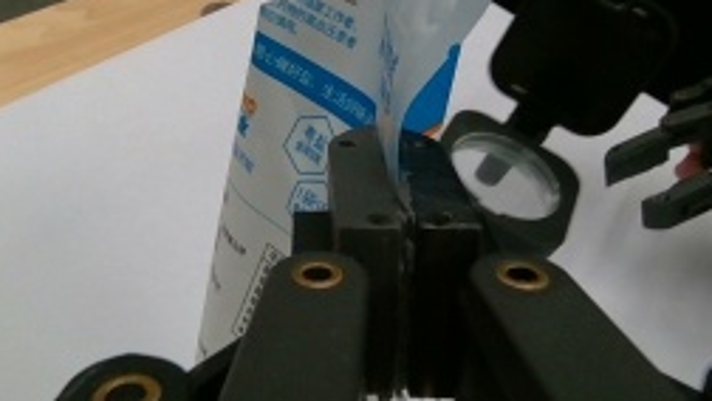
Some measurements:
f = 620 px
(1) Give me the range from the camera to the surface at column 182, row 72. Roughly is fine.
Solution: 0.40 m
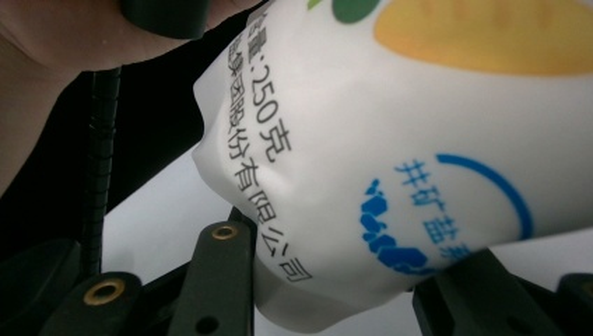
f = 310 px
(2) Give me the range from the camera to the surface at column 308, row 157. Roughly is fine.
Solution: 0.05 m
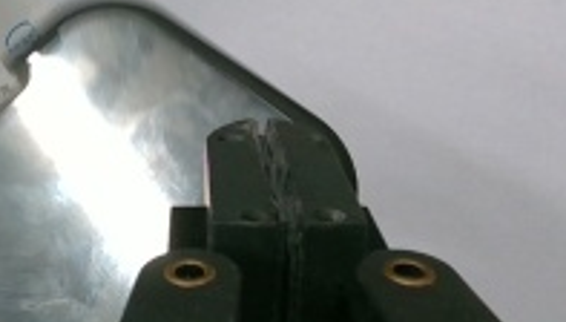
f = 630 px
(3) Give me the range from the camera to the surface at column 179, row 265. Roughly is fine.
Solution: 0.07 m
